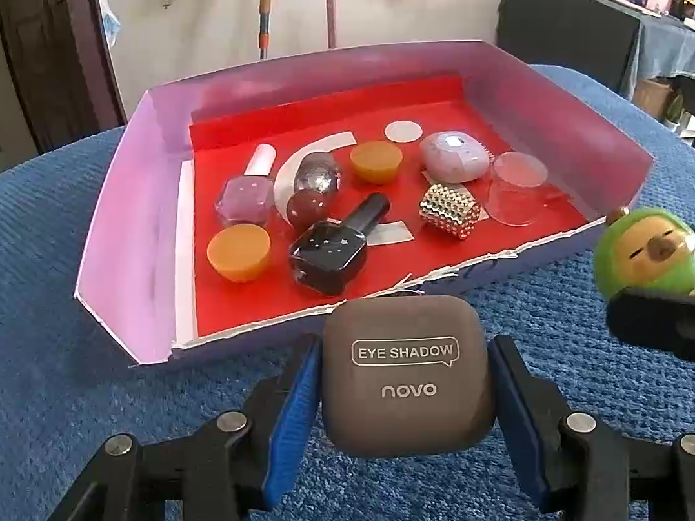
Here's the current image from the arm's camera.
To reach the black nail-polish bottle, which way would the tray at (x=130, y=219) need to slide across the image, right or left?
Options: right | left
Answer: right
If the robot picked up the brown eye-shadow case at (x=404, y=373), would it need to carry it left or right to reach the tray at (x=130, y=219)?
Options: left | right
Answer: left
The black nail-polish bottle is staying where it is; to get the brown eye-shadow case at (x=404, y=373) there, must it go farther from the camera or closer to it?
Options: closer | farther
Answer: farther
to bring the brown eye-shadow case at (x=404, y=373) to the tray at (x=130, y=219), closer to camera or farther from camera?
Options: farther | closer
Answer: farther
